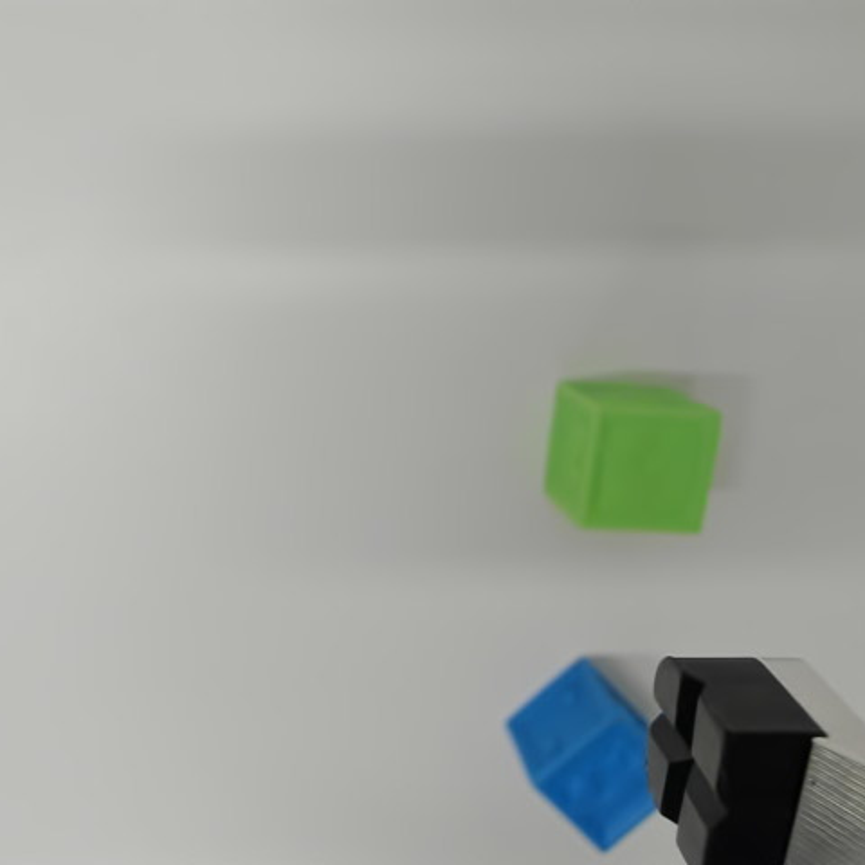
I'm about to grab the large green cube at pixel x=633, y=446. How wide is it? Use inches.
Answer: 2.8 inches
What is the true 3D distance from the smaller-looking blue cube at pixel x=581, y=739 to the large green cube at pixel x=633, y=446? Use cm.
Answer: 14.1 centimeters
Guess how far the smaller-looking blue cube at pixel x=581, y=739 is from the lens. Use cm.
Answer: 42.5 centimeters
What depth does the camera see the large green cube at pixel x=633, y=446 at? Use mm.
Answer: 394 millimeters
